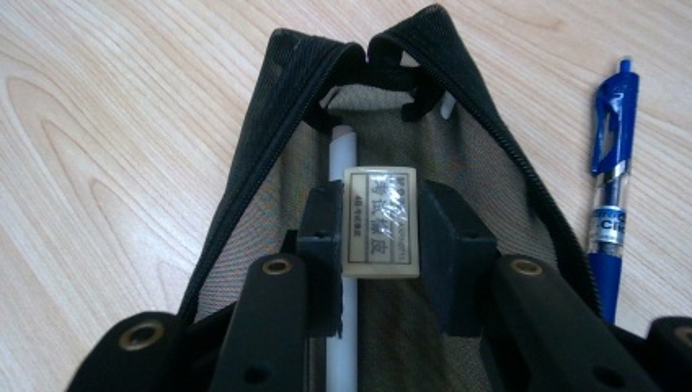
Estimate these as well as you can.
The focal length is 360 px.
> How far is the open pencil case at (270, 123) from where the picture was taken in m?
Roughly 0.102 metres
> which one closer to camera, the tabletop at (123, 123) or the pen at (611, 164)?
The pen
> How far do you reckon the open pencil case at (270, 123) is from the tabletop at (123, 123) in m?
Roughly 0.128 metres
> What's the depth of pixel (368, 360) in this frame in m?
Roughly 0.146 metres
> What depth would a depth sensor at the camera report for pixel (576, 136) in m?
Roughly 0.164 metres
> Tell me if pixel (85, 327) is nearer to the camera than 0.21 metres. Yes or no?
Yes
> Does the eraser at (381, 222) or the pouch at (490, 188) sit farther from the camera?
The pouch
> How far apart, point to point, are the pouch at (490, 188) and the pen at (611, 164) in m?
Roughly 0.051 metres
